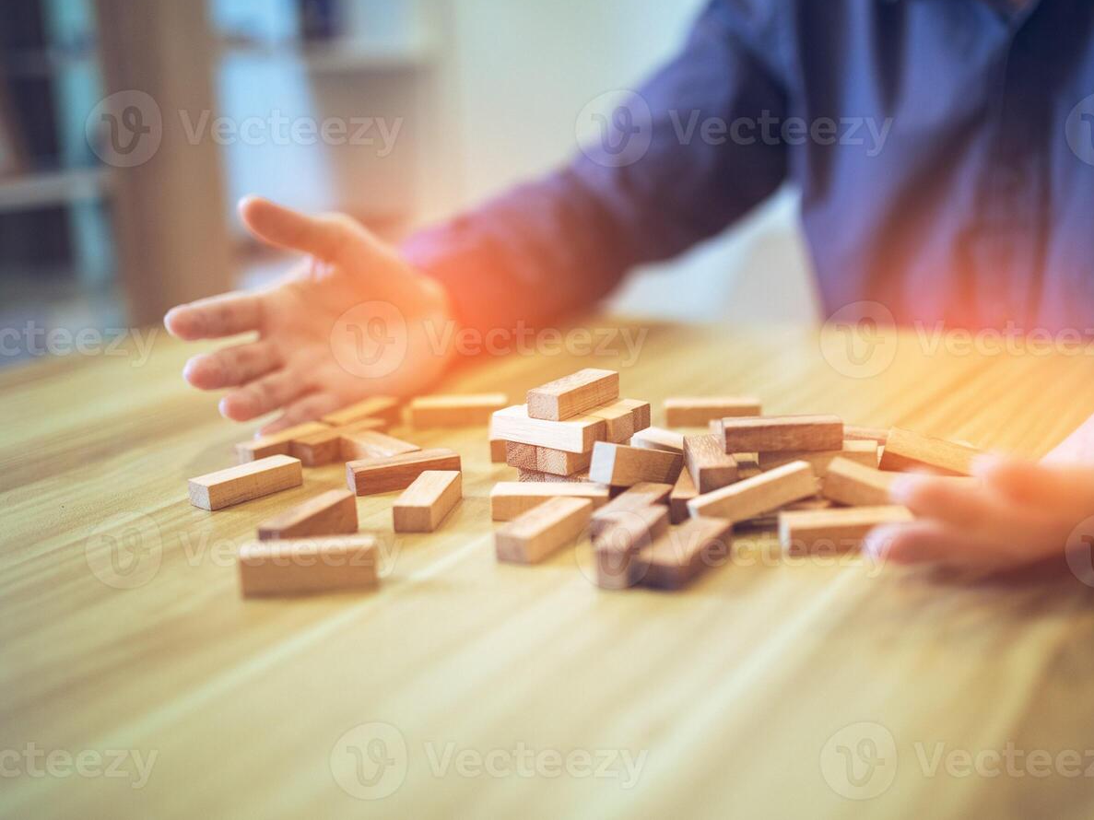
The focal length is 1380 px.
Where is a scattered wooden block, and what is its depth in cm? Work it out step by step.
Location: (307, 566)
Opposite edges: (241, 569), (376, 560)
Apparent span = √((376 − 241)² + (569 − 560)²) = 135 px
Actual span ≈ 6.2 cm
Depth = focal length × actual span / apparent span = 1380 × 6.2 / 135 = 63.4 cm
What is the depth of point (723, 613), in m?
0.607
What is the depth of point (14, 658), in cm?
58.1
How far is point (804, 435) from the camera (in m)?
0.739
